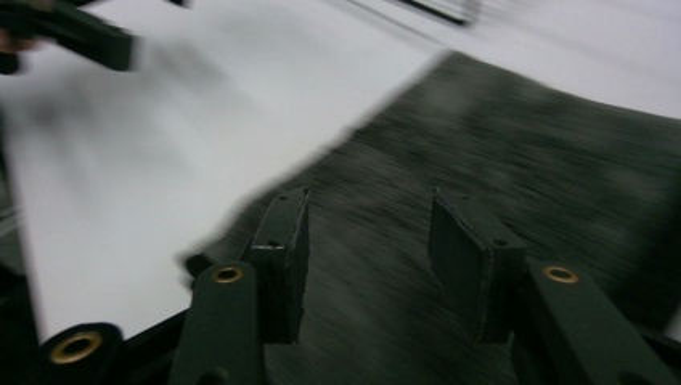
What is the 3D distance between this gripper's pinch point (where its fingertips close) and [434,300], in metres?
0.060

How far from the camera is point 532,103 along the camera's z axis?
199 mm

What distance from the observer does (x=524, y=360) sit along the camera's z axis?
0.069 m

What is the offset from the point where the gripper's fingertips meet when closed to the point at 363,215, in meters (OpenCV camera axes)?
(0.003, 0.005, 0.062)

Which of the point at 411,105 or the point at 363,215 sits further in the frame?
the point at 411,105

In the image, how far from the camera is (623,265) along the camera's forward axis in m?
0.142

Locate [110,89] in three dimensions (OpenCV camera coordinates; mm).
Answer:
(-189, -85, 286)

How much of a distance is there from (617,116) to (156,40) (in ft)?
1.182

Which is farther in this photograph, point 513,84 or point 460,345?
point 513,84

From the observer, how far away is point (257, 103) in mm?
246

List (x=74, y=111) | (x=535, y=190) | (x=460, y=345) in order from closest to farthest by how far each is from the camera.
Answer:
1. (x=460, y=345)
2. (x=535, y=190)
3. (x=74, y=111)

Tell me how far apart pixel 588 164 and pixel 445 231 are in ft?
0.407

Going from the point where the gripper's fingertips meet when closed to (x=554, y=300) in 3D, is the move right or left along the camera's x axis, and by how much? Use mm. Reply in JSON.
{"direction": "right", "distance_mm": 29}

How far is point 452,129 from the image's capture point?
19.4cm

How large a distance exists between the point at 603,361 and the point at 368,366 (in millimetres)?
101

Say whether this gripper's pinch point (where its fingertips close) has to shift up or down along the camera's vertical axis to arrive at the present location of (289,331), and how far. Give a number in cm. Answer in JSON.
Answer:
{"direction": "down", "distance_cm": 2.2}

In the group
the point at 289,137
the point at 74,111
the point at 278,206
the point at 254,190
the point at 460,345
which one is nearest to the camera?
the point at 278,206

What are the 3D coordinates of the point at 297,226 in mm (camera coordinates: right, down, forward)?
(-9, 8, 79)

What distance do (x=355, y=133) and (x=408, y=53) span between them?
3.56 inches

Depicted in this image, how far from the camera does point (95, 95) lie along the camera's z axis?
11.12 inches

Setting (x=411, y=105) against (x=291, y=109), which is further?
(x=291, y=109)

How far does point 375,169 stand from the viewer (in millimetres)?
189

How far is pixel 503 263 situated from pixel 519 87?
0.570ft

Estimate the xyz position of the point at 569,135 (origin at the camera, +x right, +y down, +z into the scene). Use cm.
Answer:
(12.1, -3.0, 18.2)

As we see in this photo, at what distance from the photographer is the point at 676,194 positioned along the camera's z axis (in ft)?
0.507

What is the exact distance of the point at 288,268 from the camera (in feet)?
0.226

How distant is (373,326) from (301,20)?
266mm
